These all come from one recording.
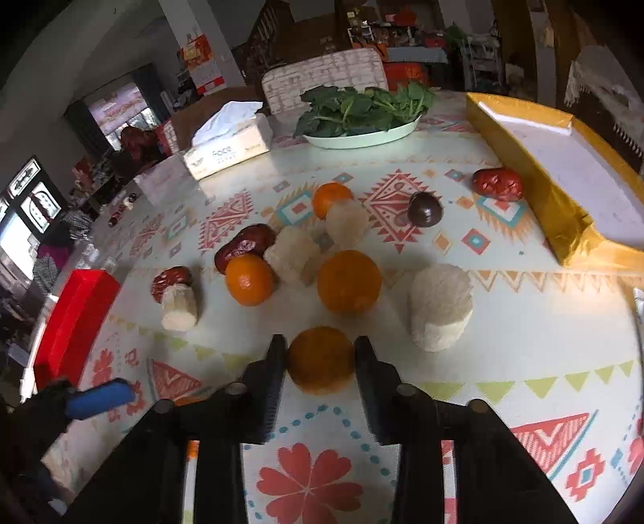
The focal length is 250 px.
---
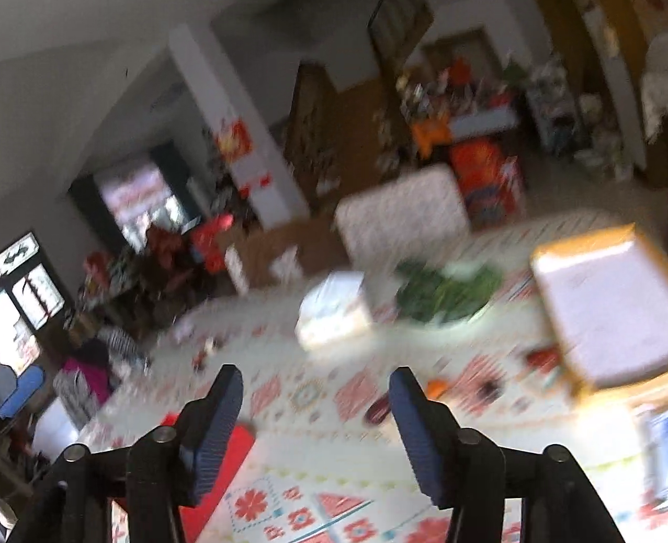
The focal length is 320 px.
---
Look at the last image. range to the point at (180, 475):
6.0 cm.
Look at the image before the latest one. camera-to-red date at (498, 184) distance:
14.3 cm.
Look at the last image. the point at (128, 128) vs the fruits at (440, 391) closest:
The fruits at (440, 391).
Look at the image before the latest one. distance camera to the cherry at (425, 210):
14.9 cm.
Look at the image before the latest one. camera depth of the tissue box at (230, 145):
31.5 cm.
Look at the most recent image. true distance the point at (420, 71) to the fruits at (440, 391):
330.1 cm.
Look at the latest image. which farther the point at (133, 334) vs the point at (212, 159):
The point at (212, 159).
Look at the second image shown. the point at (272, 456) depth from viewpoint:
39.6 cm.
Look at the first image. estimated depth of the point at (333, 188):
17.5 cm.
